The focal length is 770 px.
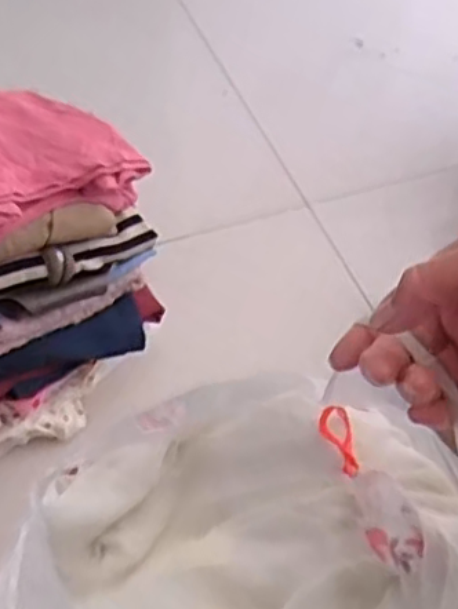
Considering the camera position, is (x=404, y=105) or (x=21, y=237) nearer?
(x=21, y=237)

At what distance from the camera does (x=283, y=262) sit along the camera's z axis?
0.904m

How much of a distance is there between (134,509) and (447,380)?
0.778 ft

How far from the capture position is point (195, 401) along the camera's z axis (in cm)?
51.0

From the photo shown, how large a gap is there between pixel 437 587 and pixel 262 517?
0.109 metres

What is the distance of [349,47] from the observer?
3.868 feet

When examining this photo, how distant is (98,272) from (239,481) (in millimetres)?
251

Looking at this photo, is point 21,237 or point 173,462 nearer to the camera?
point 173,462

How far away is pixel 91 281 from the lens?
66.8cm

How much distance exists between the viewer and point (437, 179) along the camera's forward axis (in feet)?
3.346

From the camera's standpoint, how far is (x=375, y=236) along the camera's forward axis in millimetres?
940

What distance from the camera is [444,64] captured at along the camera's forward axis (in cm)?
115.4

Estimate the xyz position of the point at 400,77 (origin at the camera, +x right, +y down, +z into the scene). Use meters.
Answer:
(0.265, -0.351, 1.177)

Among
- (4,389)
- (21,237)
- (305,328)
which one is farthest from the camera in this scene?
(305,328)

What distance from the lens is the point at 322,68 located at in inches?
47.01

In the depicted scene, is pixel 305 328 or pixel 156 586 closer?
pixel 156 586

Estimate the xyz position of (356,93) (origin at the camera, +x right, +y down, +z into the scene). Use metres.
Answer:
(0.200, -0.332, 1.195)

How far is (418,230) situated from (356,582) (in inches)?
22.57

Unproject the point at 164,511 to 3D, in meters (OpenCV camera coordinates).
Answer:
(-0.041, 0.133, 0.510)

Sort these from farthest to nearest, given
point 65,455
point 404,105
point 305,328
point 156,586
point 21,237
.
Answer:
point 404,105
point 305,328
point 65,455
point 21,237
point 156,586

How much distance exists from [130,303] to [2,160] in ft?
0.619

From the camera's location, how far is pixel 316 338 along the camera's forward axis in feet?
2.931

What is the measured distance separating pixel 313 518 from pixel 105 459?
132 millimetres
